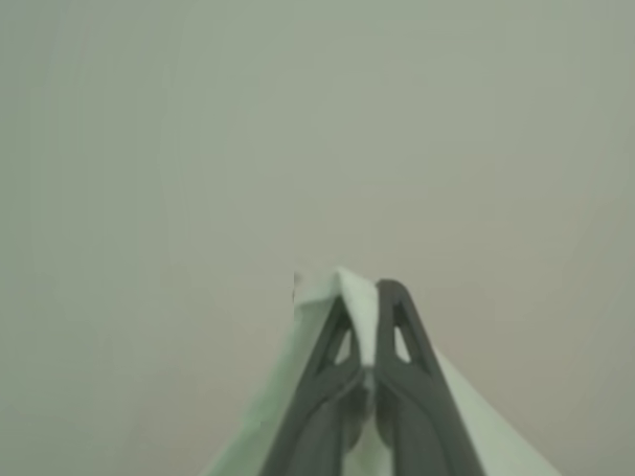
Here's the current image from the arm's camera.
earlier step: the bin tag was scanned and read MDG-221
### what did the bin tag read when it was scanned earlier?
the bin tag read MDG-221.

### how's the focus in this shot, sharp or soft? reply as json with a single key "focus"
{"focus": "soft"}

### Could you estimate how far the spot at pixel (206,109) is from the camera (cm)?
About 36.2 centimetres from the camera.

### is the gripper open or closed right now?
closed, or nearly so

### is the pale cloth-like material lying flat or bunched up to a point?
it's bunched up to a point, with its sides sloping down from there.

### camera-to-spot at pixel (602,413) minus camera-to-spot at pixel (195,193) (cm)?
The spot at pixel (602,413) is farther by 11.5 centimetres.

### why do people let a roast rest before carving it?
resting helps the meat hold on to its juices when it's cut.

